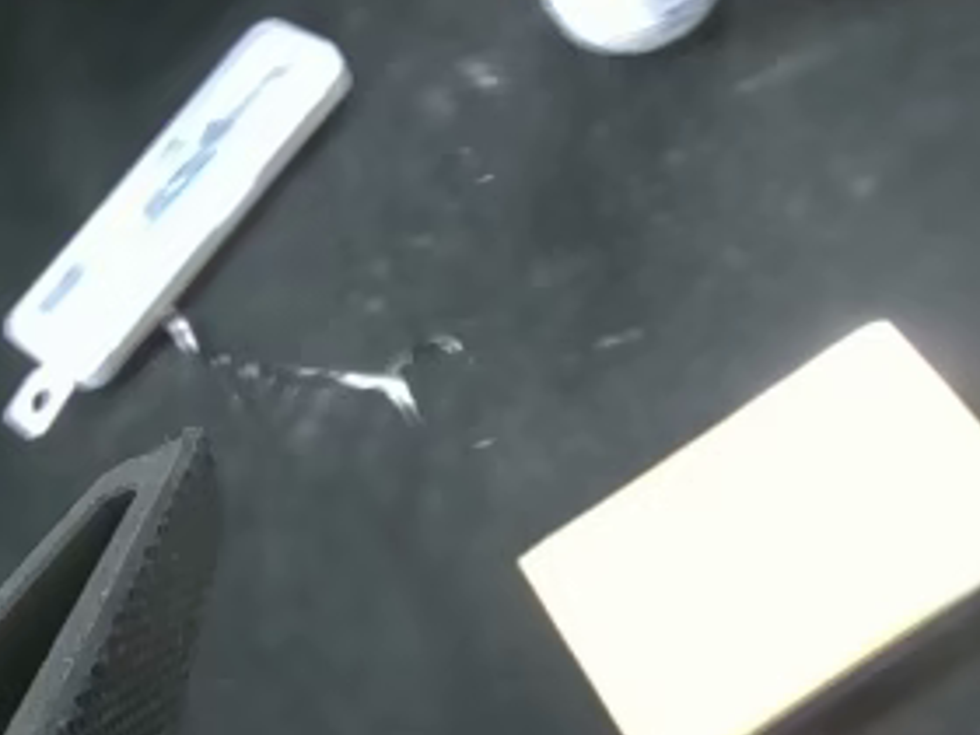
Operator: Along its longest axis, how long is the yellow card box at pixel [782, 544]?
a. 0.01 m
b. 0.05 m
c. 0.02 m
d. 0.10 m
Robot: d.
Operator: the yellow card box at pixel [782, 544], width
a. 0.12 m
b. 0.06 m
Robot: b.
